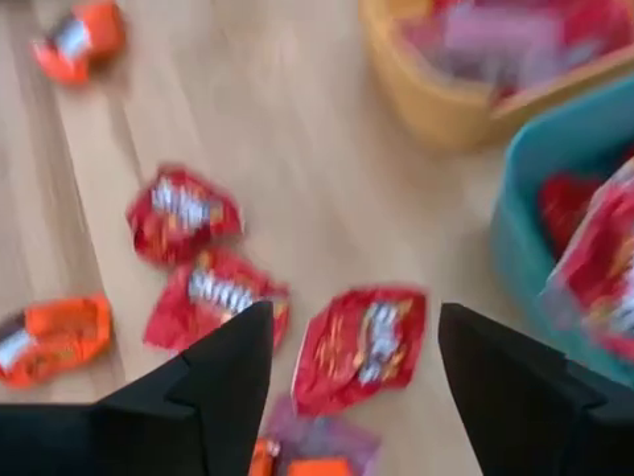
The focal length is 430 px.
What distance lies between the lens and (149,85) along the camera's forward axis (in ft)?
1.074

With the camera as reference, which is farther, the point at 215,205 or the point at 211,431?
the point at 215,205

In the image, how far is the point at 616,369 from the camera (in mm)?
195

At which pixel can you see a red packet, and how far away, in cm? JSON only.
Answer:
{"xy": [363, 345], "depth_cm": 22.8}

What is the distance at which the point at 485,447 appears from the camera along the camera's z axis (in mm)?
83

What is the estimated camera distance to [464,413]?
91 millimetres

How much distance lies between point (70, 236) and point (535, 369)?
303mm

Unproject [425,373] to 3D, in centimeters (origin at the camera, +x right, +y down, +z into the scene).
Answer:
(6.1, 7.5, 23.7)

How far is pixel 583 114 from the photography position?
0.203m

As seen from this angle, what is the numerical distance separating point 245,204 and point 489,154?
16.2cm

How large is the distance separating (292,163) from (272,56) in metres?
0.094

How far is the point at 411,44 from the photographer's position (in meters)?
0.300

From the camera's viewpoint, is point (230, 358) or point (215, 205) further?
point (215, 205)

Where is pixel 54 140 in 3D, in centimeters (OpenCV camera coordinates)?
(-19.7, -7.3, 32.0)

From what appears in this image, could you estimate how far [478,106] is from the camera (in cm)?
21.8

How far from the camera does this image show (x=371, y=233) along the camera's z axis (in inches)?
10.55

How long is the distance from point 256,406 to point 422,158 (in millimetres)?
227

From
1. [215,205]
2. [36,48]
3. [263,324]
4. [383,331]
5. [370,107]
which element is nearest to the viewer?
[263,324]
